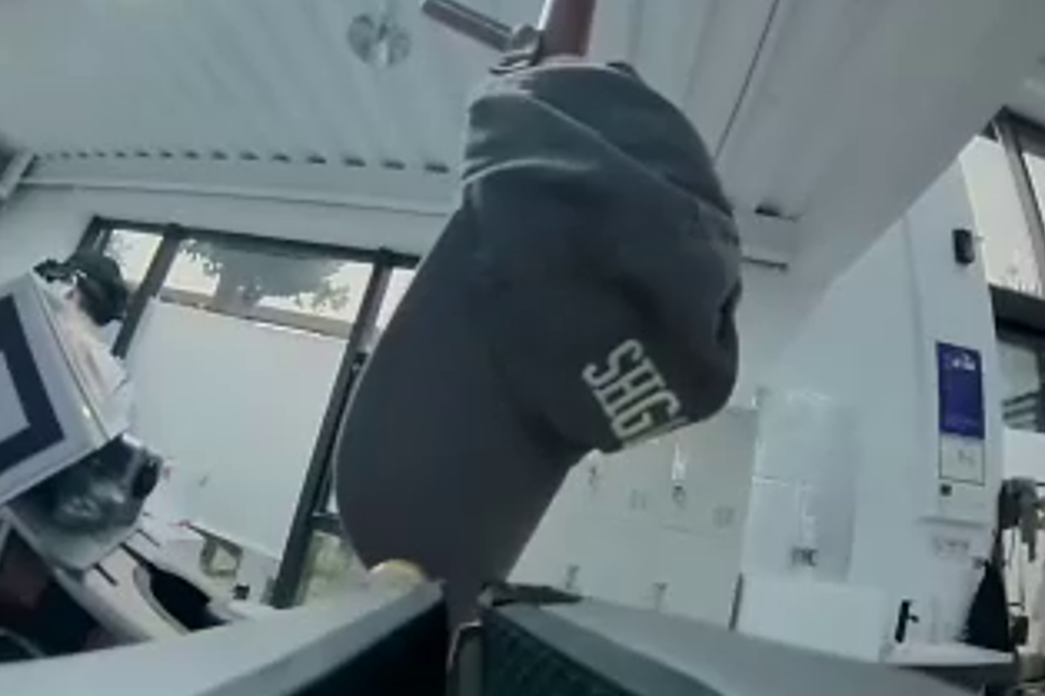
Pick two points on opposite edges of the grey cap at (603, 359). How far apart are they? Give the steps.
Real span ≈ 12.2 cm
Opposite edges: (413, 283), (719, 406)
Span in pixels = √((719 − 413)² + (406 − 283)²) = 330 px
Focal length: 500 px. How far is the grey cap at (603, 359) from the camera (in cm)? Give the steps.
Distance from the camera = focal length × real span / span in pixels = 500 × 12.2 / 330 = 18.5 cm
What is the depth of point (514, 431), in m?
0.175
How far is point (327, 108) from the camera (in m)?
2.337
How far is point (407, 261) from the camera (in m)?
2.945
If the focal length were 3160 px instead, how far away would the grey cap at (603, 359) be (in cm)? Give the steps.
Distance from the camera = focal length × real span / span in pixels = 3160 × 12.2 / 330 = 116.8 cm
